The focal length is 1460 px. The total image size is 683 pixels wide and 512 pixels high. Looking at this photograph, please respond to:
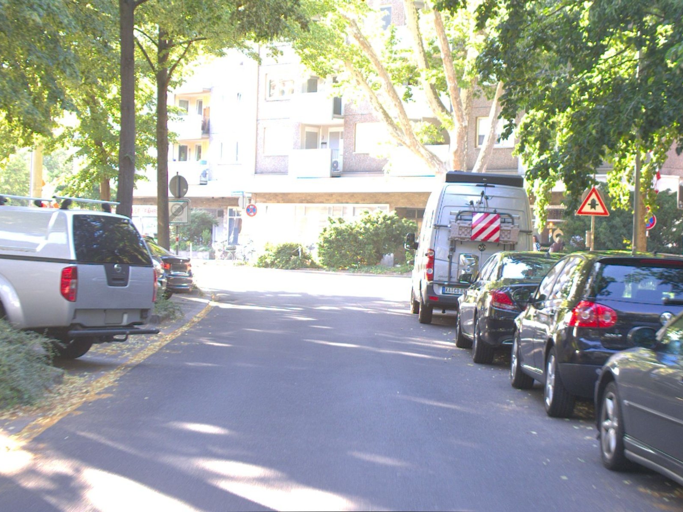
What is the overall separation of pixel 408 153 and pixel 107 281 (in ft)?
169

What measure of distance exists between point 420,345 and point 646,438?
1218 centimetres

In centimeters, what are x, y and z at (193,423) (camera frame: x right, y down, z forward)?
(-118, 133, 1172)

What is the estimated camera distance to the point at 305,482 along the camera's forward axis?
895 cm

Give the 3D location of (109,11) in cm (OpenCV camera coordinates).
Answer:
(-525, -551, 3308)

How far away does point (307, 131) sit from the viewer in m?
73.6

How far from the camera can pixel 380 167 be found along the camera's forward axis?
69.7 m

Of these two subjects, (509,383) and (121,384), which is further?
(509,383)

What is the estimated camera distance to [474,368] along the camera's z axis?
17519mm

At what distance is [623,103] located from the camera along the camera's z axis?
20.7 meters

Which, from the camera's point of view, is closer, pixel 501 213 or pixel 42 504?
pixel 42 504

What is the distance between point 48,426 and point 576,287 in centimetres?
446

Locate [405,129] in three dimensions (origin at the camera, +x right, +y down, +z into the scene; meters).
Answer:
(2.48, -4.83, 56.48)

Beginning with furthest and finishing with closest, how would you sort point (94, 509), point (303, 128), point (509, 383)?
point (303, 128), point (509, 383), point (94, 509)

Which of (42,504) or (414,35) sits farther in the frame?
(414,35)

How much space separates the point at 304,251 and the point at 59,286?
152 ft

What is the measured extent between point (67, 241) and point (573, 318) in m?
6.21

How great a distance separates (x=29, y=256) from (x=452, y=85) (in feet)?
145

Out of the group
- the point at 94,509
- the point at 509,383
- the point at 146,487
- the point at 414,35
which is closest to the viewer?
the point at 94,509

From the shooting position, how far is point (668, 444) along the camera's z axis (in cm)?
867

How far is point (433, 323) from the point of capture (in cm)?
2690

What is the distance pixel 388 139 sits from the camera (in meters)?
57.7

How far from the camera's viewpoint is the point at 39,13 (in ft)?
66.1
